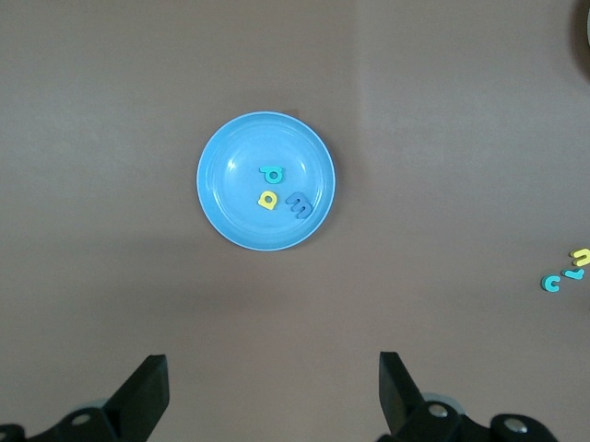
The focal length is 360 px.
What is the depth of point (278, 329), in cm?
56.0
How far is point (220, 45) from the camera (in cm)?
51.0
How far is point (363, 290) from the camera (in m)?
0.55
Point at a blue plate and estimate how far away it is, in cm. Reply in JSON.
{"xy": [256, 140], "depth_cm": 51.7}
